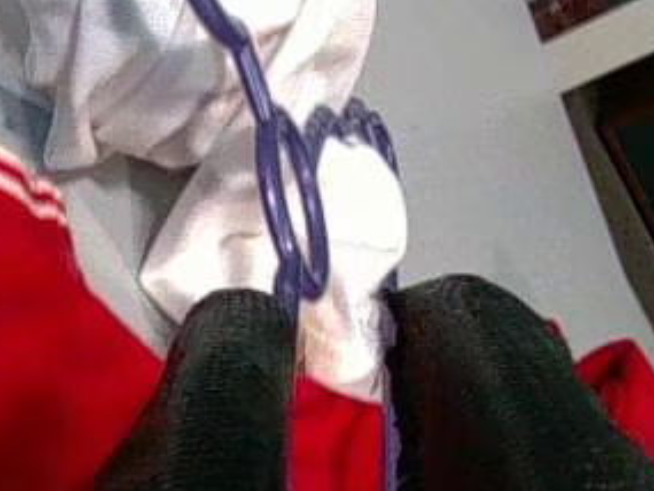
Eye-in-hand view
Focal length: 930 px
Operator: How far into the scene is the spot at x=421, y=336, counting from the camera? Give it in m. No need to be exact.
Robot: approx. 0.09m
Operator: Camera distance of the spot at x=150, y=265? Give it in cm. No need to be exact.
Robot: approx. 22cm
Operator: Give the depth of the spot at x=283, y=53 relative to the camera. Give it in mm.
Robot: approx. 190mm
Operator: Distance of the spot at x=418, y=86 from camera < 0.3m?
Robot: no
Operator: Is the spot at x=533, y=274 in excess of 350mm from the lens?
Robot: yes
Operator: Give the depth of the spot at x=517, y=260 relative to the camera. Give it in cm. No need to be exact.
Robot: approx. 45cm
